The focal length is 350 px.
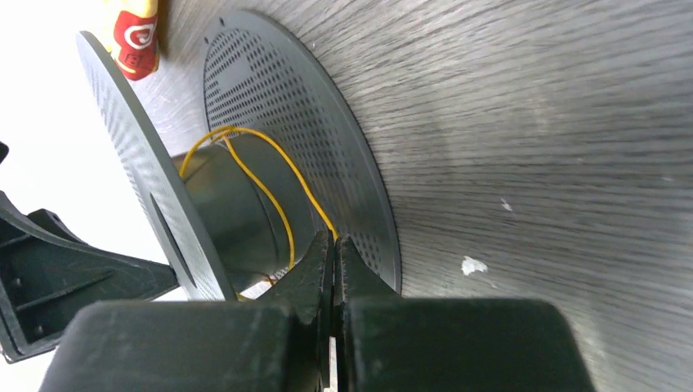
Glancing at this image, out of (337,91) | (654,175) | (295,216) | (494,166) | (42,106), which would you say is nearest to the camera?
(654,175)

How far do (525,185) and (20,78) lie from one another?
72.8 centimetres

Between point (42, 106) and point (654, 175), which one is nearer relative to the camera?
point (654, 175)

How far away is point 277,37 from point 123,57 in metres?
0.179

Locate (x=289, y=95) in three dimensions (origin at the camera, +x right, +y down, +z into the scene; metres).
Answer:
(-0.023, -0.045, 0.153)

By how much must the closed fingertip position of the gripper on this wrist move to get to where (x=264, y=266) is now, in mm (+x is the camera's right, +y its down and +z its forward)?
(-39, 18, 41)

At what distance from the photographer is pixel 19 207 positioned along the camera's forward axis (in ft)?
1.811

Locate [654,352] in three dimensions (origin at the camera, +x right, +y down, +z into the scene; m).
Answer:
(0.069, 0.034, 0.077)

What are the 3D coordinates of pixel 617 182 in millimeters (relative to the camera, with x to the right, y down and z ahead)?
(55, -4, 70)

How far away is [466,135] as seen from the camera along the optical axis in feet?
0.309

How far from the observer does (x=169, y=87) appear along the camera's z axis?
323 mm

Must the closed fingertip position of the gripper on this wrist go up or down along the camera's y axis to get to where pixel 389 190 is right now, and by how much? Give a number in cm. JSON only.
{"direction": "up", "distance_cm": 2.2}

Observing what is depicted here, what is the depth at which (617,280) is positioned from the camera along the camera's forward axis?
0.255ft

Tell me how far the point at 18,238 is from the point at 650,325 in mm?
285

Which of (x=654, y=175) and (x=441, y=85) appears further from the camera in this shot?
(x=441, y=85)

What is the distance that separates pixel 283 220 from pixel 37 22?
638 mm

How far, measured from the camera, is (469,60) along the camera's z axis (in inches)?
3.35

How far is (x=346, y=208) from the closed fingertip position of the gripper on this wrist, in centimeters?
1.5

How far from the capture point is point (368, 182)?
13.1 centimetres

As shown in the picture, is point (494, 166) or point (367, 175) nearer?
point (494, 166)

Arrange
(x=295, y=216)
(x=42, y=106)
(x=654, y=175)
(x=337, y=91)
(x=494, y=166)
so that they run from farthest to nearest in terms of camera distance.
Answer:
(x=42, y=106)
(x=295, y=216)
(x=337, y=91)
(x=494, y=166)
(x=654, y=175)

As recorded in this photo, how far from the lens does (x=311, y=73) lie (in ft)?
0.436

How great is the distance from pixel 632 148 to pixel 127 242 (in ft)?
2.406

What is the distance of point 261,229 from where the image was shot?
0.184m

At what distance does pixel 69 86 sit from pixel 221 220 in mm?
588

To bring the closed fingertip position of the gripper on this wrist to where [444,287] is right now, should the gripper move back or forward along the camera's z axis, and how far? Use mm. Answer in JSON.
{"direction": "back", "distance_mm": 23}

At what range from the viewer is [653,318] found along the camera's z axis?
75 millimetres
